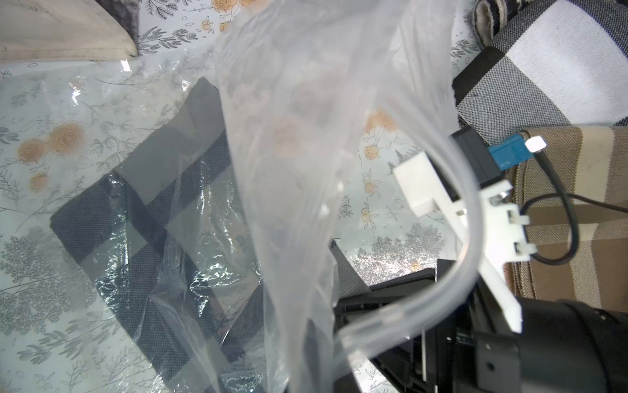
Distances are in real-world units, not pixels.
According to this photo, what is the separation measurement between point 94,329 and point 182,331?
10.2 centimetres

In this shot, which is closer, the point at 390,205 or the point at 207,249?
the point at 207,249

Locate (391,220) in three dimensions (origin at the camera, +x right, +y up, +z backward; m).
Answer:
(0.094, -0.031, -0.280)

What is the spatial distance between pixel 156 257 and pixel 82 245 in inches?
3.38

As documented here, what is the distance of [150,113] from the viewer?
279 mm

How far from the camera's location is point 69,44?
10.53 inches

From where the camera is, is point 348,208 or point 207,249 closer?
point 207,249

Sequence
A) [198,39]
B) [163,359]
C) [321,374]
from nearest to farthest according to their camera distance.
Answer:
[321,374], [163,359], [198,39]

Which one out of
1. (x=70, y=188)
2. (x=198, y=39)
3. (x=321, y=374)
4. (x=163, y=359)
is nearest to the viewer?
(x=321, y=374)

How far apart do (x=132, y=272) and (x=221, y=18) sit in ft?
1.060

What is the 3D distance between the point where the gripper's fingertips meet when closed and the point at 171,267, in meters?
0.221

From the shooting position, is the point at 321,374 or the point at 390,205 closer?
the point at 321,374

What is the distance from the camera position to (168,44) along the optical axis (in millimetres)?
294

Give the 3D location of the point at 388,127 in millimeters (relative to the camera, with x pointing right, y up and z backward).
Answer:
(96, 85, -297)

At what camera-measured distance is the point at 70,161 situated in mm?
264

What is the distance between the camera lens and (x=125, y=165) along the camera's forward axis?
10.51 inches

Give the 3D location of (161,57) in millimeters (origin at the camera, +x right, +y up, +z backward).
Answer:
(-206, 170, -291)

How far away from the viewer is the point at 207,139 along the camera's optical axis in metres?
0.271

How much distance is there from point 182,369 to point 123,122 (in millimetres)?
278

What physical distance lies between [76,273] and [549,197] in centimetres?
55.1

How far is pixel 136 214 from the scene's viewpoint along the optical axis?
25.3 cm

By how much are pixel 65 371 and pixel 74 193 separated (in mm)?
179

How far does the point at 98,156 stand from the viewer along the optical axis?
26.7cm

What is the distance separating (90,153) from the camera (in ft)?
0.877

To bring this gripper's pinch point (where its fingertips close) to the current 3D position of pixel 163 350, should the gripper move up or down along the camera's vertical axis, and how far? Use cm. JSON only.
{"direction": "down", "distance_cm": 10.2}

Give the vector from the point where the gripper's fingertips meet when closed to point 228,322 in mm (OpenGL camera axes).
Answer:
(-94, -76, -139)

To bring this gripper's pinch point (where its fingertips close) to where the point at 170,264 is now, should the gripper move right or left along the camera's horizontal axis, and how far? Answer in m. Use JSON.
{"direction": "left", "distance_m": 0.163}
